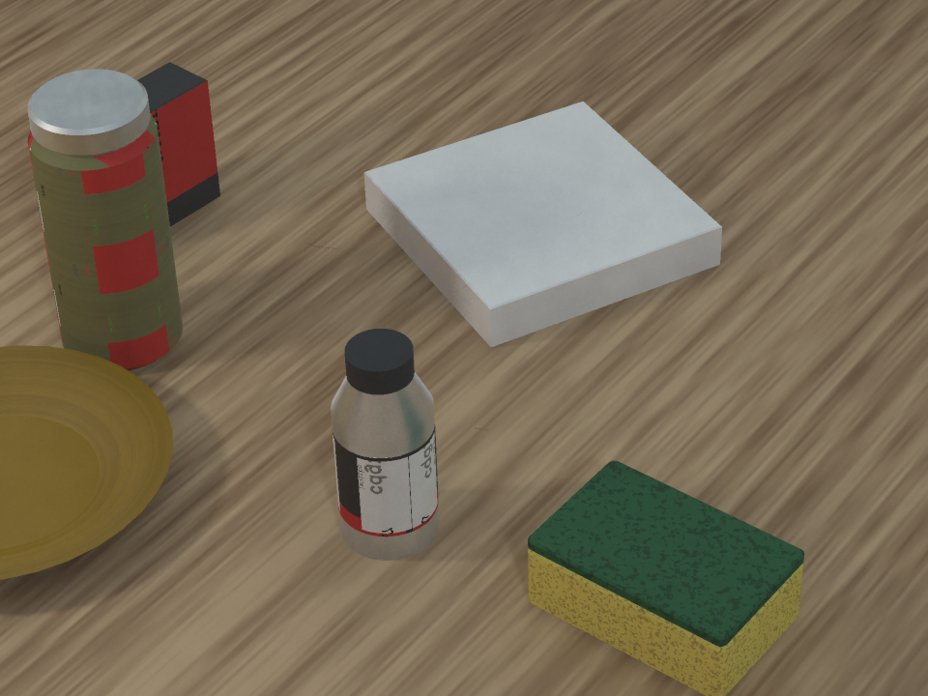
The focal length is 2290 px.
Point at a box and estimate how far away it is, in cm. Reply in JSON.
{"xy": [540, 221], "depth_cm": 119.8}
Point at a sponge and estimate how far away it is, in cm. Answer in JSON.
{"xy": [665, 578], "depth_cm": 97.0}
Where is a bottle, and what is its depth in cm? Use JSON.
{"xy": [385, 449], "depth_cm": 99.8}
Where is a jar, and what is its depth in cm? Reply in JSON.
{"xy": [104, 217], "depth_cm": 108.5}
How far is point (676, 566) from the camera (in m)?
0.976
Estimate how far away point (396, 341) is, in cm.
99.6
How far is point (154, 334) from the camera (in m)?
1.139
